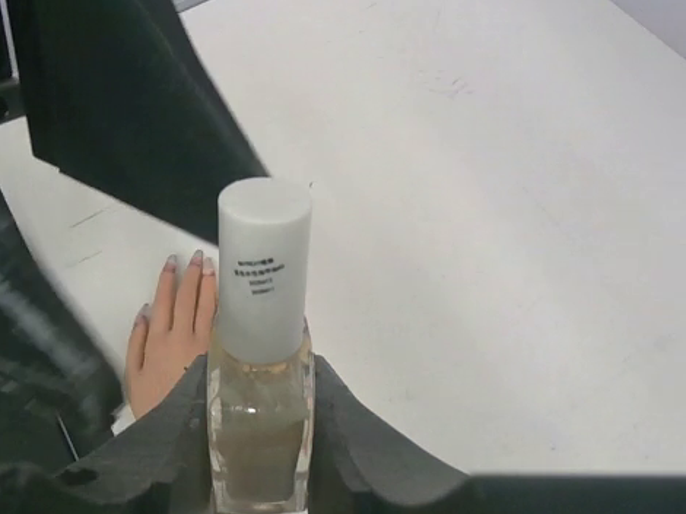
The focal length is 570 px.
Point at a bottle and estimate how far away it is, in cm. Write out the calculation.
Pixel: (260, 361)
Edge pixels: (210, 346), (310, 346)
Size in the image = 310 − 210 = 100 px
Real size ≈ 2.0 cm
Depth = focal length × real size ÷ size in the image = 570 × 2.0 ÷ 100 = 11.4 cm
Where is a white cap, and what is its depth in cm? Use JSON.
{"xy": [263, 211], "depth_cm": 9.7}
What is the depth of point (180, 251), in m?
0.543
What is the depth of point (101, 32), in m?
0.119
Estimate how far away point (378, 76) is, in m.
0.622
